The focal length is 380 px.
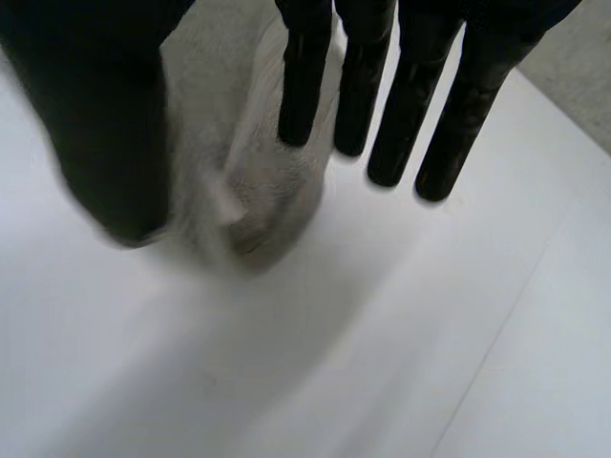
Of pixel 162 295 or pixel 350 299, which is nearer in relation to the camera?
pixel 162 295

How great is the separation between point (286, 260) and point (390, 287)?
81 millimetres

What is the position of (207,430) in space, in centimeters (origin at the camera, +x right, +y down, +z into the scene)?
(-4.7, 10.2, 18.6)

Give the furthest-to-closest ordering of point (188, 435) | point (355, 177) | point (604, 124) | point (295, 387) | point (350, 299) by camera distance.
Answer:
point (604, 124)
point (355, 177)
point (350, 299)
point (295, 387)
point (188, 435)

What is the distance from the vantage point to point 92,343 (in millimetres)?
185

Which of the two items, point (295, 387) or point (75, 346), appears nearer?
point (75, 346)

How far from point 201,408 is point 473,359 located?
191 millimetres

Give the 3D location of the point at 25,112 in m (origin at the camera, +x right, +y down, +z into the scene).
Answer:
(-0.172, -0.071, 0.232)

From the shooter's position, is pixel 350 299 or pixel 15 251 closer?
pixel 15 251

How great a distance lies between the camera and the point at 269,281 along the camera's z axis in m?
0.239

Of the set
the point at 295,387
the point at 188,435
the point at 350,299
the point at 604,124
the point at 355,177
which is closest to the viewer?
the point at 188,435

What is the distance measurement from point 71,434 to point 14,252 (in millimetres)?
95

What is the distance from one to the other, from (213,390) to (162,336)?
3.9 centimetres

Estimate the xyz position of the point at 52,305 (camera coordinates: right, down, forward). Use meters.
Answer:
(-0.125, 0.040, 0.187)

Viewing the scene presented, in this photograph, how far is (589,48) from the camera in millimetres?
529

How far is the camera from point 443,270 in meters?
0.302

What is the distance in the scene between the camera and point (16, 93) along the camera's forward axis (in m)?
0.235

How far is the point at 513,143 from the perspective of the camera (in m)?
0.456

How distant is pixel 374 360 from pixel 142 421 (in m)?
0.137

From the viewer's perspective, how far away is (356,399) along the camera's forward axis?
0.223 m

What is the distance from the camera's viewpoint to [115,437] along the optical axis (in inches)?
6.75

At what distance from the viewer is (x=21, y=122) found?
0.227m
